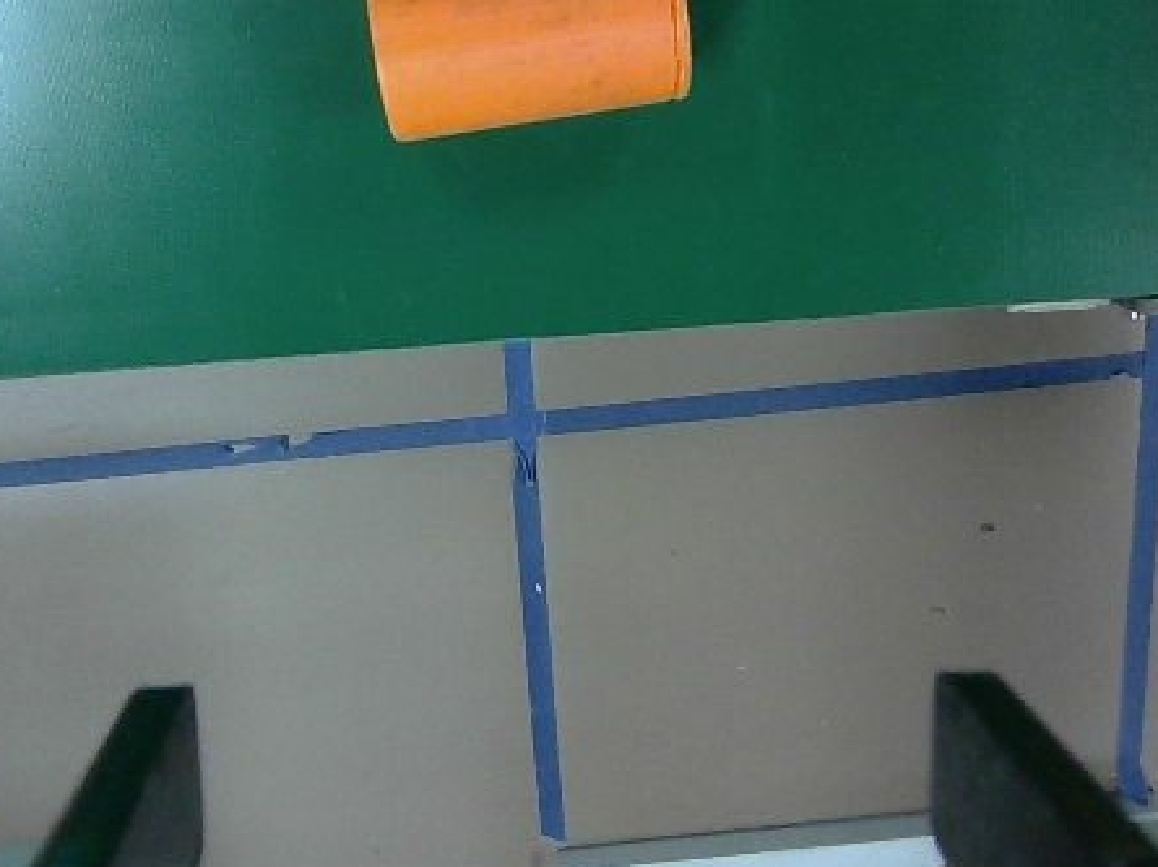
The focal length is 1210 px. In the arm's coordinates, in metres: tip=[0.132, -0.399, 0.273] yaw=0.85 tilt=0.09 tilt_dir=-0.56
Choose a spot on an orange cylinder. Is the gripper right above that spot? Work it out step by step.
Orange cylinder: pixel (558, 29)
Where the gripper would land: (498, 322)
Error right in the picture ≈ 0.016 m
Error up in the picture ≈ 0.086 m
Picture right, in the arm's axes = (cos(yaw), sin(yaw)) = (cos(0.85), sin(0.85)) = (0.660, 0.751)
Picture up, in the arm's axes = (-sin(yaw), cos(yaw)) = (-0.751, 0.660)
Move = error right × picture right + error up × picture up = 0.016 × (0.660, 0.751) + 0.086 × (-0.751, 0.660) = (-0.054, 0.069) m
Target = tip + move = (0.132, -0.399) + (-0.054, 0.069) = (0.078, -0.330) m
Length of the move = √((-0.054)² + 0.069²) = 0.088 m
Lined up (within 0.02 m)? 0.088 ≥ 0.02, so no
